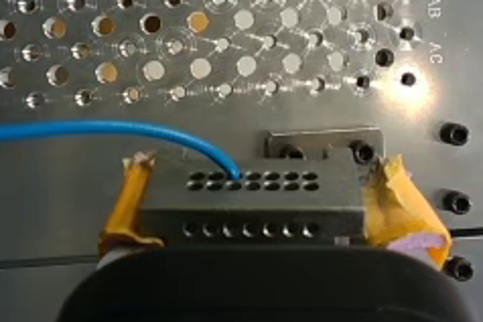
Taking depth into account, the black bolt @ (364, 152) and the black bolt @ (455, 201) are 47 millimeters apart.
